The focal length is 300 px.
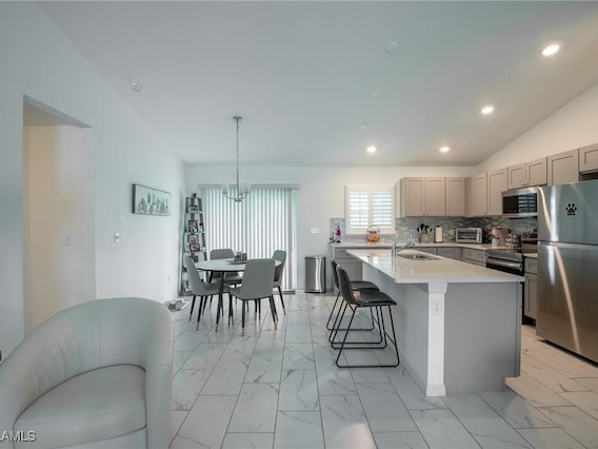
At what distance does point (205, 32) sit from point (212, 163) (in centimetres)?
330

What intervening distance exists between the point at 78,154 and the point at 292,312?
3.14 m

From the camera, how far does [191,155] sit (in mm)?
5300

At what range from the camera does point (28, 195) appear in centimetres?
295

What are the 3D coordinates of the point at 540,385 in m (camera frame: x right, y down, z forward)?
(1.89, 1.25, 2.37)

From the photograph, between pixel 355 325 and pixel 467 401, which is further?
pixel 355 325

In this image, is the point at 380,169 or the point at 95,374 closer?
the point at 95,374

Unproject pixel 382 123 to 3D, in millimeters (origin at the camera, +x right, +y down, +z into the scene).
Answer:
(1177, -1411, 4277)

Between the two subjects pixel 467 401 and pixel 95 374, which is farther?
pixel 467 401

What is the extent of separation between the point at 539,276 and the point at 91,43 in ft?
16.1

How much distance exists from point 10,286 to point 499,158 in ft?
21.0

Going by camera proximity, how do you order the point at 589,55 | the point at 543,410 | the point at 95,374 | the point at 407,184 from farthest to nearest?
the point at 407,184 → the point at 589,55 → the point at 543,410 → the point at 95,374

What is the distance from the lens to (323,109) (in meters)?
3.89

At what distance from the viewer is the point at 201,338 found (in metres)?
3.35

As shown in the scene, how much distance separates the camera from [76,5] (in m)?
2.31

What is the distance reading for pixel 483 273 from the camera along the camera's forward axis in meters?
2.34

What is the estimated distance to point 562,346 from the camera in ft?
9.80

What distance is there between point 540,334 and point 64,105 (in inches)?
201

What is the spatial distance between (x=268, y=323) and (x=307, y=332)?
0.60 meters

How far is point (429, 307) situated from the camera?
2.23 meters

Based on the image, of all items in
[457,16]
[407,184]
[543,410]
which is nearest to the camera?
[543,410]

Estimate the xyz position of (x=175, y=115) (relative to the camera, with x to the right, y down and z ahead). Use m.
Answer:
(-1.59, -1.40, 3.94)

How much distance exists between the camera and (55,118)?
2667mm
